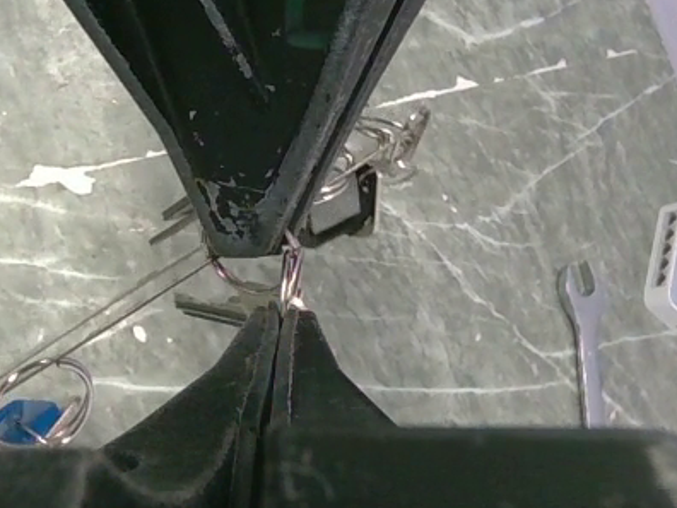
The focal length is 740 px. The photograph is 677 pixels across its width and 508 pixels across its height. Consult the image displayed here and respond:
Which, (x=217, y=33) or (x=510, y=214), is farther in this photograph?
(x=510, y=214)

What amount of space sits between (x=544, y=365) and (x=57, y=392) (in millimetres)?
325

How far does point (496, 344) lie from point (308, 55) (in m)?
0.403

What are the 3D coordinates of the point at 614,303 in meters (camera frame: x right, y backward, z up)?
(0.211, -0.574, -0.037)

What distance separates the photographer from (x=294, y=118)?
4.82 inches

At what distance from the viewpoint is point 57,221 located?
344 mm

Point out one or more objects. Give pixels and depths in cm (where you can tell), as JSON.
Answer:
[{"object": "keyring", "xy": [84, 409]}, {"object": "blue-headed key", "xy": [17, 423], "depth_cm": 31.5}, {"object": "black-headed key", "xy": [341, 207]}, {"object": "small split ring", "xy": [260, 279]}]

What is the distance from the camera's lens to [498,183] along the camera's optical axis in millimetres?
526

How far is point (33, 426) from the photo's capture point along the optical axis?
1.042 ft

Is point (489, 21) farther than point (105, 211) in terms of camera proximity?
Yes

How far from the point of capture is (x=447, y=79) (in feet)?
1.693

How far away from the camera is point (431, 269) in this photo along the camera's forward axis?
47.4 cm

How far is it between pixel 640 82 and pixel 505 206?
233 mm

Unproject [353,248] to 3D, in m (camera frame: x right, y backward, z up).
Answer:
(0.008, -0.440, 0.003)

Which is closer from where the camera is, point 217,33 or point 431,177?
point 217,33

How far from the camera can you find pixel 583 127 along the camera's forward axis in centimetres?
59.7

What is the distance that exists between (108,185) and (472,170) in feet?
0.842

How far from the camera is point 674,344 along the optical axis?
23.86 inches
